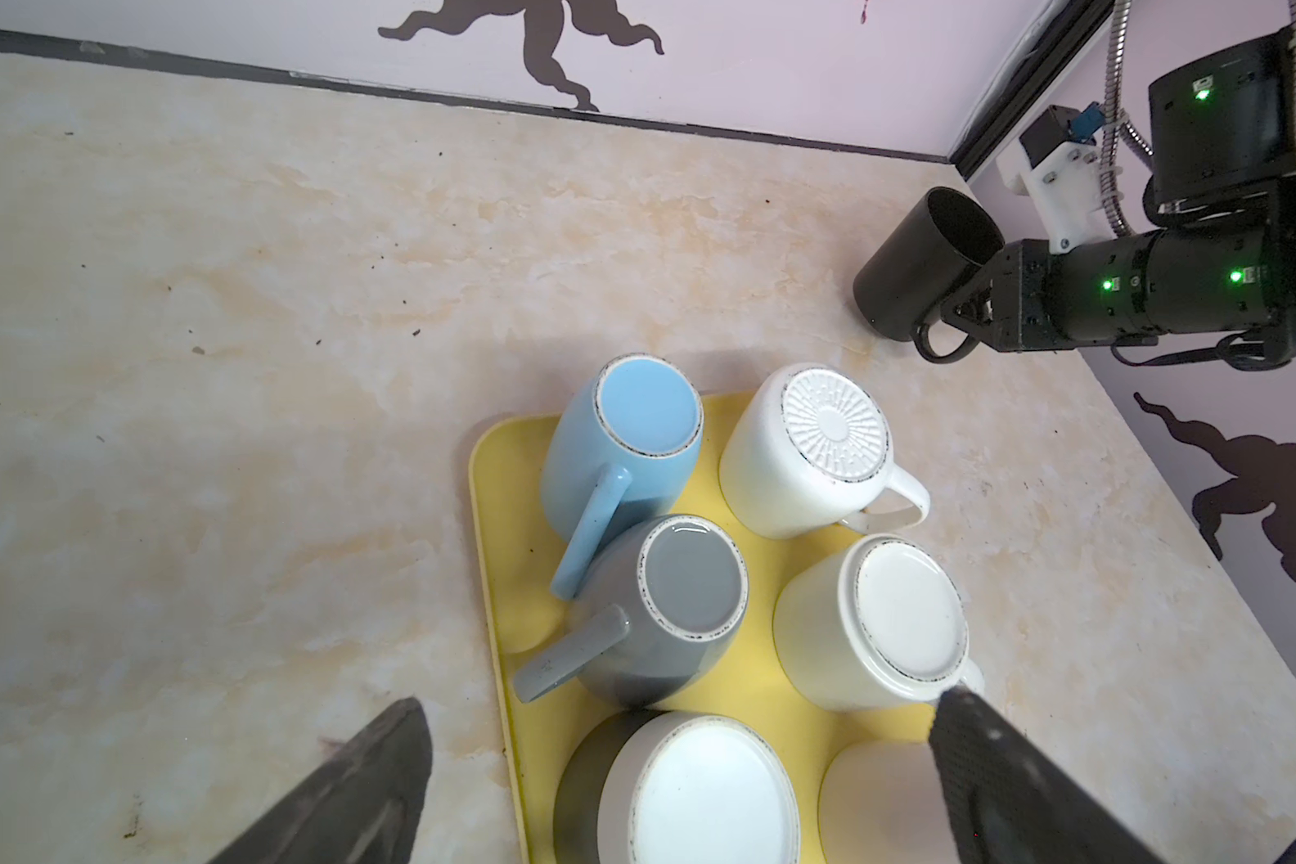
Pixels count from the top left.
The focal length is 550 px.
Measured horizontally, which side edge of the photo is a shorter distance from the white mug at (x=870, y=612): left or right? Right.
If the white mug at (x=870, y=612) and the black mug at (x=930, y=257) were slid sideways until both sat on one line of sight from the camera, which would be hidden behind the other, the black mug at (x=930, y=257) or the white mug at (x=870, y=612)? The black mug.
